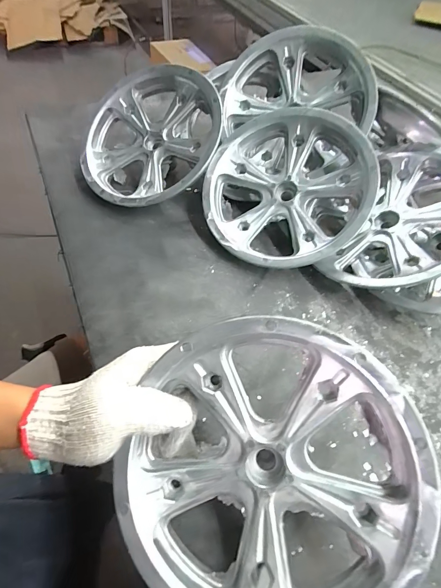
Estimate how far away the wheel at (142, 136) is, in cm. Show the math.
Edge pixels: (149, 67), (149, 206)
Real size ≈ 19.3 cm
Apparent size = 206 − 67 = 139 px
Focal length ≈ 330 px
Depth = focal length × real size / apparent size = 330 × 19.3 / 139 = 45.8 cm
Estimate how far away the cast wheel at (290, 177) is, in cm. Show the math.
Edge pixels: (202, 186), (380, 186)
Real size ≈ 22.8 cm
Apparent size = 380 − 202 = 178 px
Depth = focal length × real size / apparent size = 330 × 22.8 / 178 = 42.3 cm
